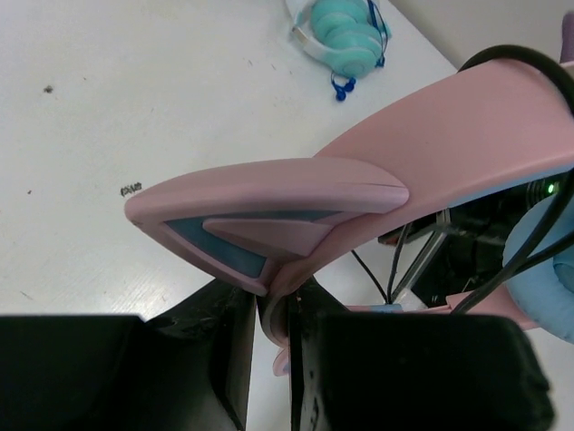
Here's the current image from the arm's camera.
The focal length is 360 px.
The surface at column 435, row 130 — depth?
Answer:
About 74 millimetres from the camera.
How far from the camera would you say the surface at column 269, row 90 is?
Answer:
I'd estimate 553 millimetres.
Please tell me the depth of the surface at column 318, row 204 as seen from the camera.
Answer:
Depth: 69 millimetres.
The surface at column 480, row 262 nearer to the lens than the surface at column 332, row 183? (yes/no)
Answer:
no
